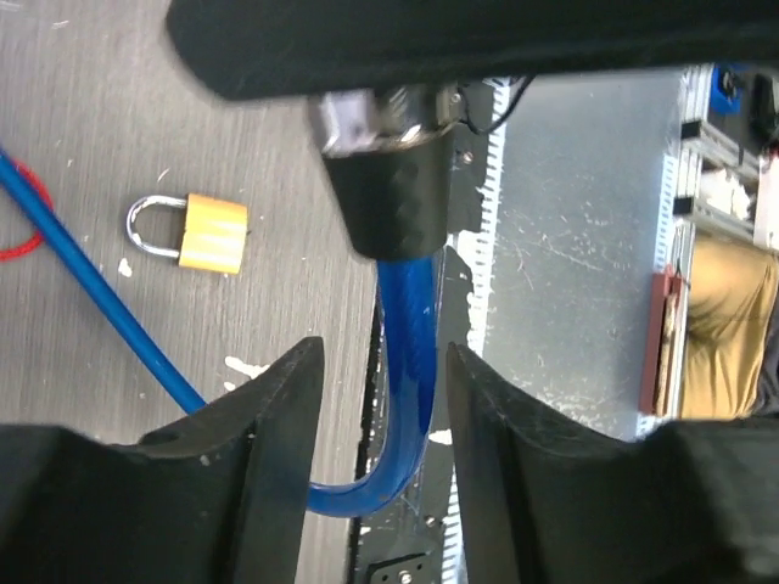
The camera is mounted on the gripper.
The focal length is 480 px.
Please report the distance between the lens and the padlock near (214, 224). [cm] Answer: It's about 30.9 cm away.
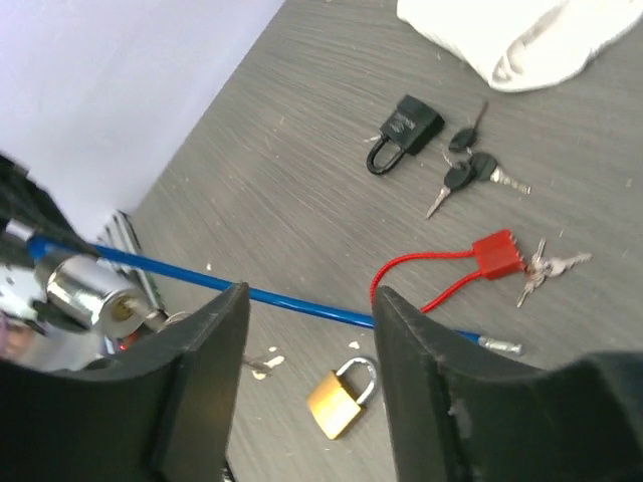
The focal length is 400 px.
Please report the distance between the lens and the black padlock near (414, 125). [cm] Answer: It's about 40.4 cm away.
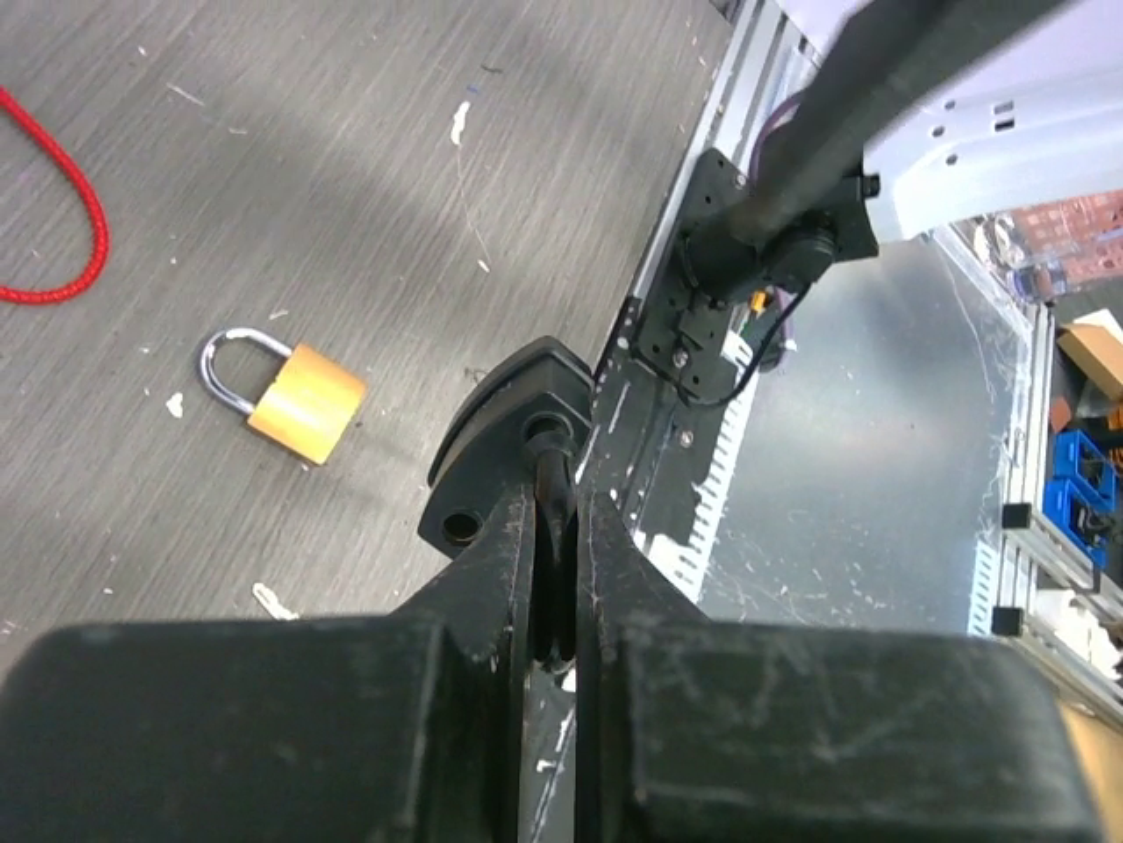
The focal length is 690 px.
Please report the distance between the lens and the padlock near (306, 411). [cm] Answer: It's about 32.2 cm away.
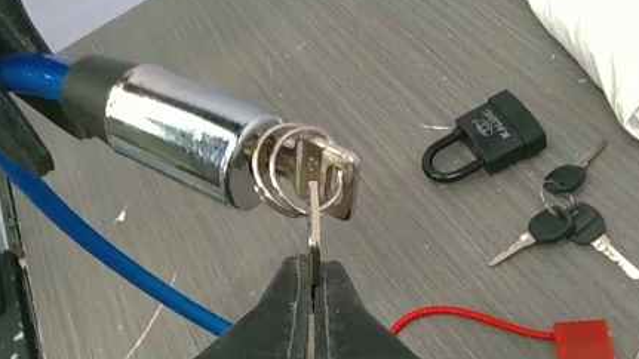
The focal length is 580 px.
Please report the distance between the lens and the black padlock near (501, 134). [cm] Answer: It's about 43.3 cm away.
